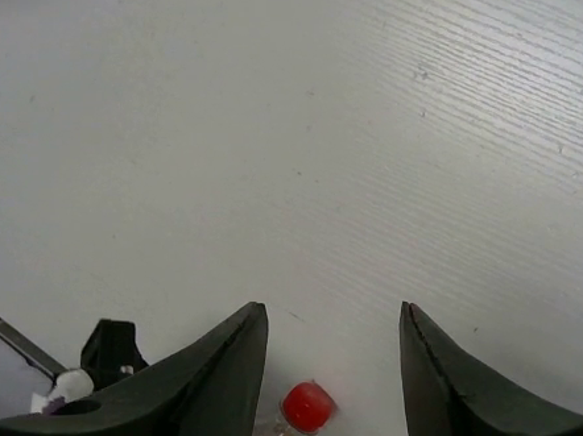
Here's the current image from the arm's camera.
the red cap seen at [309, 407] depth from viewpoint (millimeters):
331
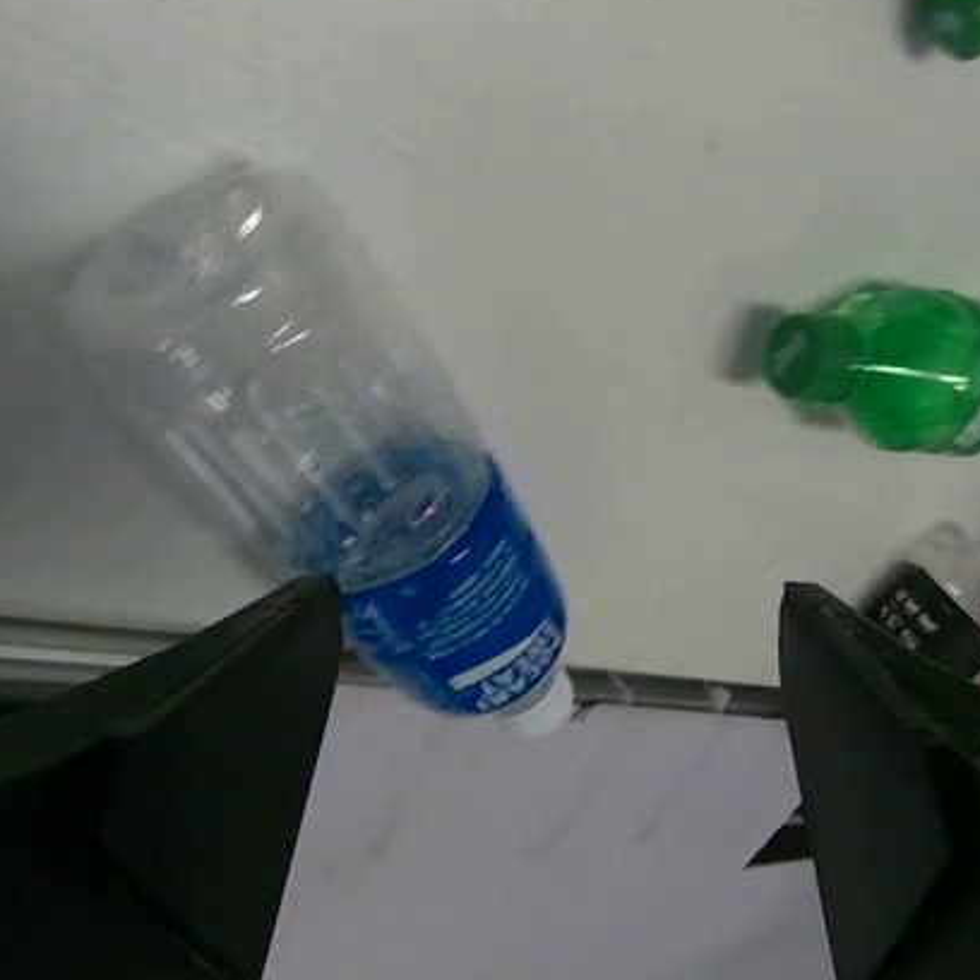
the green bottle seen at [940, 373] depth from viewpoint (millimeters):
330
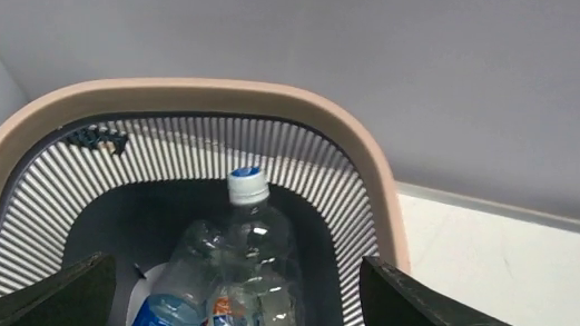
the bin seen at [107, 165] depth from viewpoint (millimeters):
334
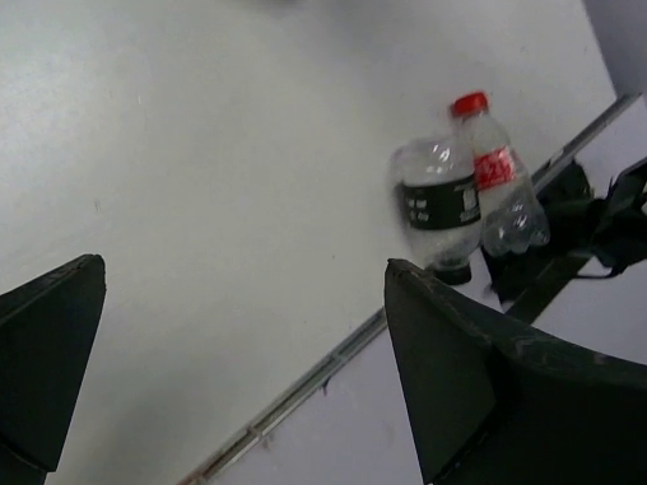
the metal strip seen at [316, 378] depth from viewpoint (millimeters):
416
